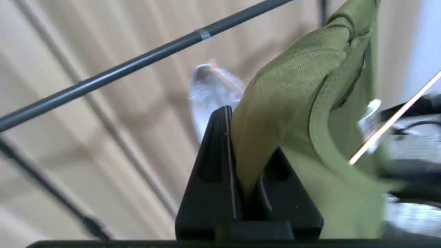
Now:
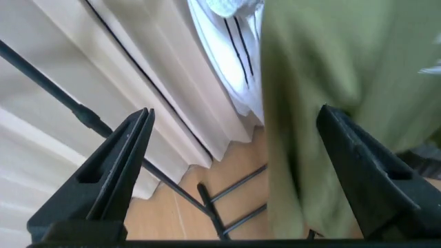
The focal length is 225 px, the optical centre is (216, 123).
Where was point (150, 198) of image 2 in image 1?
out of view
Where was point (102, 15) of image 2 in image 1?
[114, 127]
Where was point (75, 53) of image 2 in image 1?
[82, 154]
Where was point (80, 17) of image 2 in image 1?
[95, 129]
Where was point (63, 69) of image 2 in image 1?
[68, 169]
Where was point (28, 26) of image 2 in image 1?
[49, 136]
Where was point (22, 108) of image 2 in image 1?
[17, 205]
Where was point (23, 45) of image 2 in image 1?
[40, 151]
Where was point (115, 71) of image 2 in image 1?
[115, 169]
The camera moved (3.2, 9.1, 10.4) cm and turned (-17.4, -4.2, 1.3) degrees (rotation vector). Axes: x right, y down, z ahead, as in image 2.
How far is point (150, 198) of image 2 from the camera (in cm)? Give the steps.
Match in image 1: out of view, so can't triangulate
Depth ≈ 126.9 cm
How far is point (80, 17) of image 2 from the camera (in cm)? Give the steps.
Match in image 1: (95, 129)
Lens distortion: small
Corrected for the turn = (95, 129) rotated by (17.4, 4.2, -1.3) degrees = (111, 63)
Parallax in y = 63 − 17 = 46 px
Pixels from centre = 63 − 123 = -60 px
Depth = (focal length × move down − pixels from centre × move ahead) / parallax = (225 × 9.1 − (-60) × 10.4) / 46 = (2047.5 − (-624)) / 46 = 2671.5 / 46 = 58.1 cm
